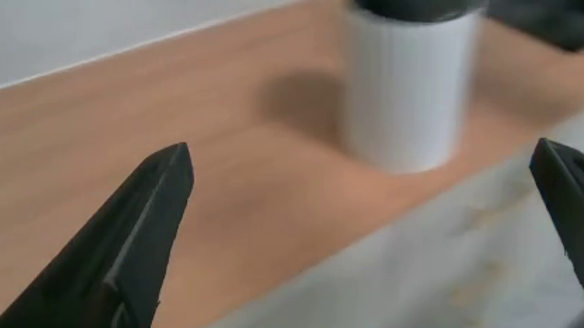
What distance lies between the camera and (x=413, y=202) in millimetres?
560

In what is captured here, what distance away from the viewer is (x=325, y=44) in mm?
840

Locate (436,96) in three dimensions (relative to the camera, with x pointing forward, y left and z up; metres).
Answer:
(0.518, -0.167, 0.078)

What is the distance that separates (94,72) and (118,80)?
0.179 feet

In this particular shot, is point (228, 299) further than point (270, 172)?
No

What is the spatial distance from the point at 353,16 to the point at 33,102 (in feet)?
1.799

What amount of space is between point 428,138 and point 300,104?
0.728 ft

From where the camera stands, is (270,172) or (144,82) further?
(144,82)

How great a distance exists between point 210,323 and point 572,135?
1.965 feet

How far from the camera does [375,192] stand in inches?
22.40

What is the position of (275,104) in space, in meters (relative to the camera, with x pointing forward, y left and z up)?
(0.710, 0.024, 0.090)

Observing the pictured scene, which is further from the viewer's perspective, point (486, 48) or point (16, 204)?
point (486, 48)

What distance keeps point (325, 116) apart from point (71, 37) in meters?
0.477

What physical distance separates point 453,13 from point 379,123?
14.4cm

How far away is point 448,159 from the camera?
0.607m

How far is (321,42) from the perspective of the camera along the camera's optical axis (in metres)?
0.846

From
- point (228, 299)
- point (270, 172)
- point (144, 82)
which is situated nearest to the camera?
point (228, 299)

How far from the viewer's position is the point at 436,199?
56.0cm

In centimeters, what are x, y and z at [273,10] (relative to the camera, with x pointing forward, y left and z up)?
(95.3, 3.5, 31.2)

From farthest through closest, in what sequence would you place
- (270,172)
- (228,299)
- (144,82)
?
(144,82), (270,172), (228,299)

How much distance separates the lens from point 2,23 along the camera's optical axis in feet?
2.502

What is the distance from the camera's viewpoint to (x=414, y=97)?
0.509 metres

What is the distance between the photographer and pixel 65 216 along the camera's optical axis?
1.876 feet
